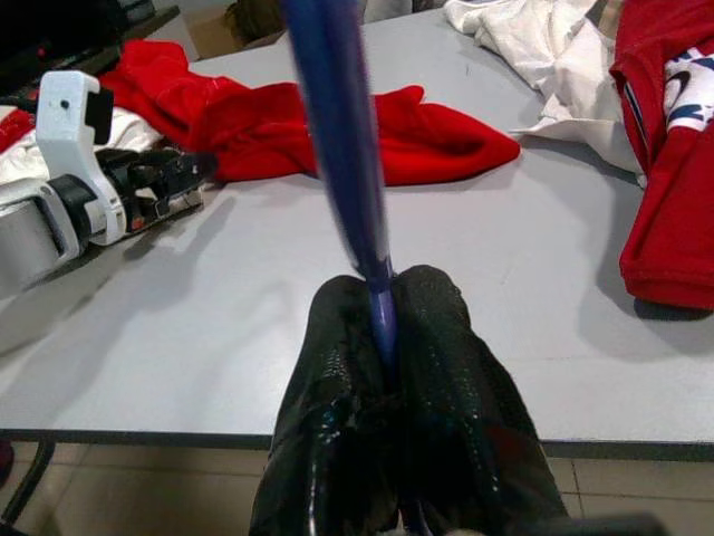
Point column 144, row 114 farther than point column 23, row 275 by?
The offset in depth of point column 144, row 114 relative to point column 23, row 275 is 19.2 centimetres.

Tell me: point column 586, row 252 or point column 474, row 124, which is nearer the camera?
The nearer to the camera, of point column 586, row 252 and point column 474, row 124, is point column 586, row 252.

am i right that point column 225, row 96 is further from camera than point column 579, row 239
yes

